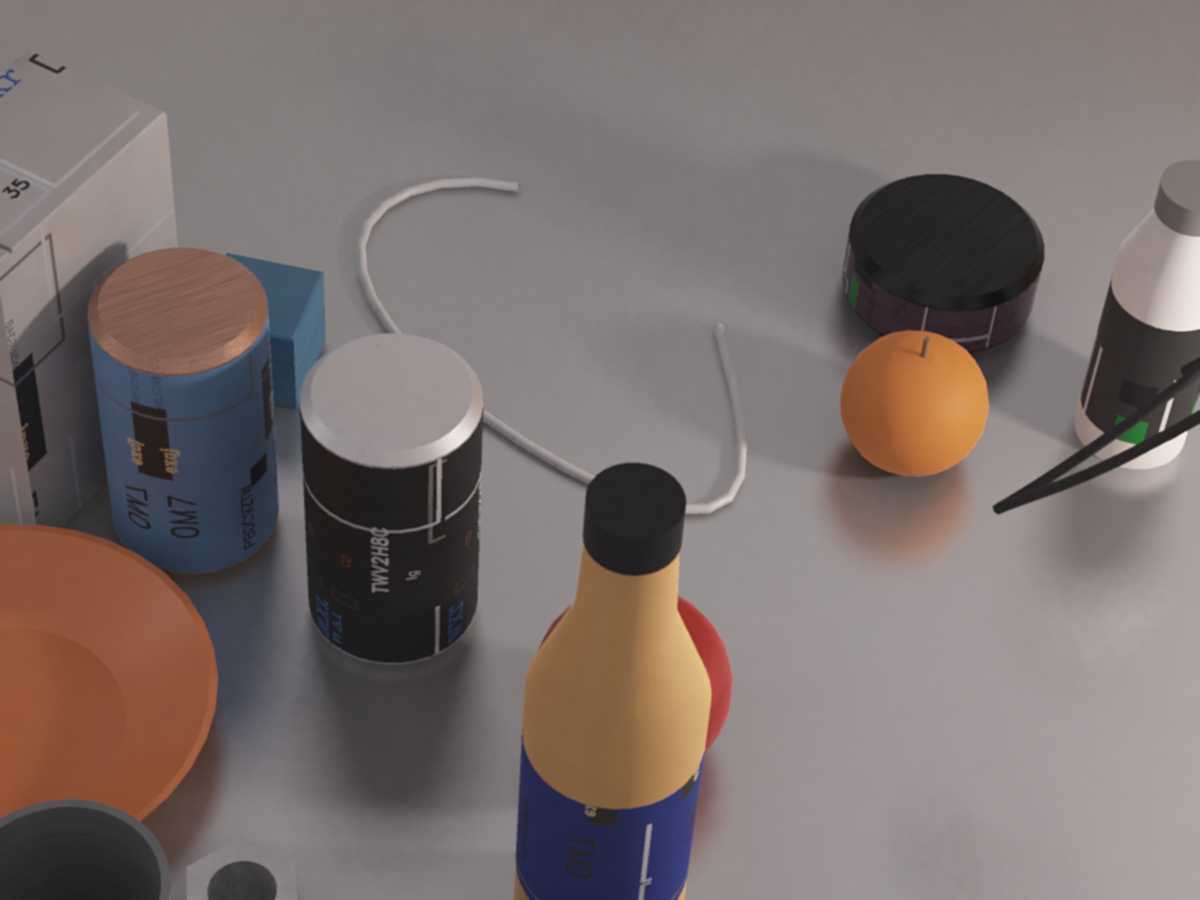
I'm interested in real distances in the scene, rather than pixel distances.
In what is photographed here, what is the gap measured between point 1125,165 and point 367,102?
35.4 cm

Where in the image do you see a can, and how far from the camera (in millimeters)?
(186, 408), 995 millimeters

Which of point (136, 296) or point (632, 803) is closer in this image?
point (632, 803)

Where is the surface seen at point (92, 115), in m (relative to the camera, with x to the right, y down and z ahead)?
(-0.190, -0.125, 1.015)

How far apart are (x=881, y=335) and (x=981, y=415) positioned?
0.306ft

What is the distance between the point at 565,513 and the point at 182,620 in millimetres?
167

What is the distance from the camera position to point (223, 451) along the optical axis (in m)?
1.019

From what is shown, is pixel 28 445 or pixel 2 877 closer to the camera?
pixel 2 877

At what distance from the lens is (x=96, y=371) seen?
1008 mm

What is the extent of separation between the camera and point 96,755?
1.006 m

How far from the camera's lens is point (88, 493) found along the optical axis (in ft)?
3.578

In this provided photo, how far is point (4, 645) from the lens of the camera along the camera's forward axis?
1.038 m

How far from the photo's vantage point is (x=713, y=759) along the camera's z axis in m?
1.024

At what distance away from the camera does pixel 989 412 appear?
115.2 cm

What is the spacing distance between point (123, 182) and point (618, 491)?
0.300 m

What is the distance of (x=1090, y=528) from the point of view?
1111 mm

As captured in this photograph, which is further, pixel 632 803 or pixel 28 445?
pixel 28 445

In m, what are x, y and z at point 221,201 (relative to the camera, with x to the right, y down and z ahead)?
(-0.169, -0.111, 1.215)
